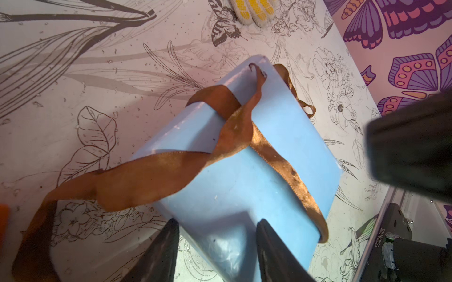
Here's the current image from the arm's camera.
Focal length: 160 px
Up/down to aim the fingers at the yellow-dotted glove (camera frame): up
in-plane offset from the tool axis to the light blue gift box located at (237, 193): right 0.01 m and up 0.02 m
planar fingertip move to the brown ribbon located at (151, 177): left 0.03 m and up 0.04 m
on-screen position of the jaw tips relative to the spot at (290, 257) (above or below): above
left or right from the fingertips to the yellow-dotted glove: right
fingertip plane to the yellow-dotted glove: 0.27 m
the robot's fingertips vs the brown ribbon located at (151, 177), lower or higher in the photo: lower
